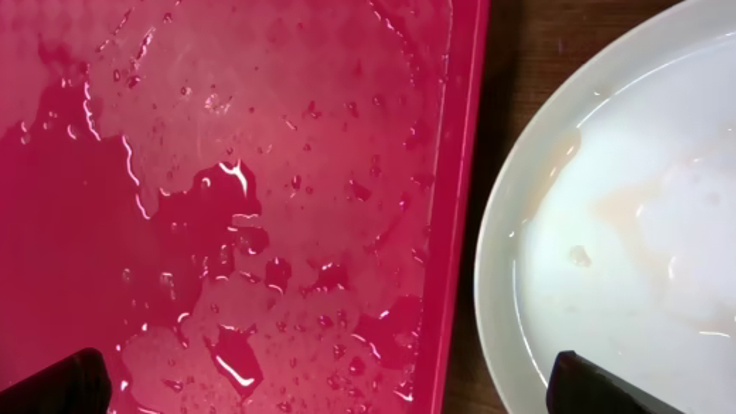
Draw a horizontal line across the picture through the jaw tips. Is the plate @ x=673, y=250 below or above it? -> Above.
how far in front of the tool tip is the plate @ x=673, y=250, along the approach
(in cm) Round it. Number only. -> 7
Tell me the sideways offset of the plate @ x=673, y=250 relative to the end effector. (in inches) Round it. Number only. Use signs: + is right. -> 5
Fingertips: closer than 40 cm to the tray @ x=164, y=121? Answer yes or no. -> Yes.
